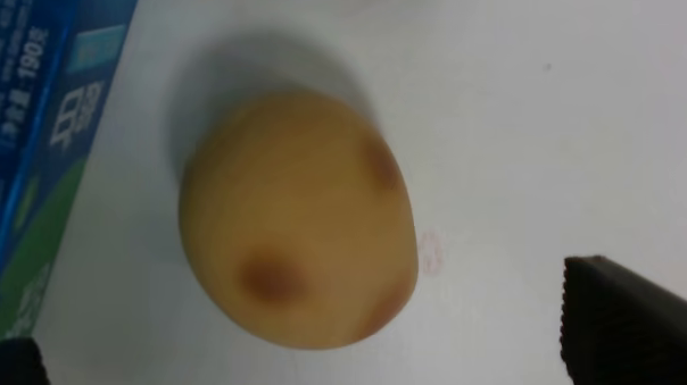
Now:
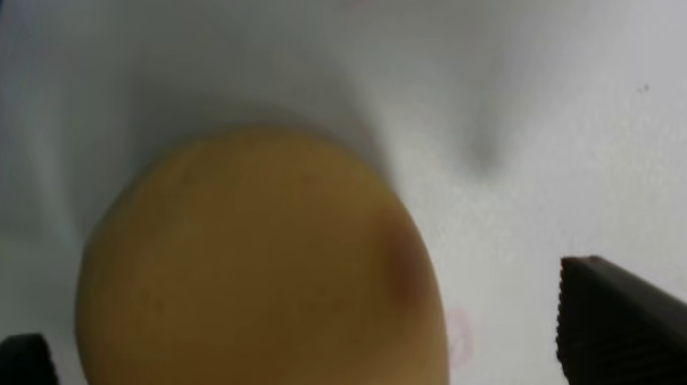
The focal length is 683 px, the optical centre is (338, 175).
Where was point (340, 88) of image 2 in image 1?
[356, 81]
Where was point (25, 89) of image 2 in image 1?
[153, 86]
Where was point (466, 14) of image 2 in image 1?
[437, 31]
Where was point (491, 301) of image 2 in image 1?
[465, 232]
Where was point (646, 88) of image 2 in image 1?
[559, 78]
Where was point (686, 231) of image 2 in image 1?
[597, 178]
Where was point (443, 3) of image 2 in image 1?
[421, 25]
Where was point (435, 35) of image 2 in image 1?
[417, 45]
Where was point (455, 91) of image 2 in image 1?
[432, 82]
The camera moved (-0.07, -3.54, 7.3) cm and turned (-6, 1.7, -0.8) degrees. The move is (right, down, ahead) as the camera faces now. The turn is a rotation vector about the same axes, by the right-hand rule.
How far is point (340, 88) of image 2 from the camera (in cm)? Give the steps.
Match in image 1: (356, 81)
Lens distortion: small
Without the rotation = (356, 81) rotated by (6, -1.7, 0.8) degrees = (338, 7)
Disparity in y = 7 − 88 = -81 px
Pixels from centre = 7 − 175 = -168 px
Depth = (focal length × move down − pixels from centre × move ahead) / disparity = (683 × (-3.54) − (-168) × 7.3) / (-81) = (-2417.82 − (-1226.4)) / (-81) = -1191.42 / (-81) = 14.7 cm
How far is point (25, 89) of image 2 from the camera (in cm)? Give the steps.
Match in image 1: (153, 86)
Lens distortion: small
Without the rotation = (153, 86) rotated by (6, -1.7, 0.8) degrees = (129, 8)
Disparity in x = 129 − 25 = 104 px
Pixels from centre = 129 − 338 = -209 px
Depth = (focal length × move right − pixels from centre × move ahead) / disparity = (683 × (-0.07) − (-209) × 7.3) / 104 = (-47.81 − (-1525.7)) / 104 = 1477.89 / 104 = 14.2 cm
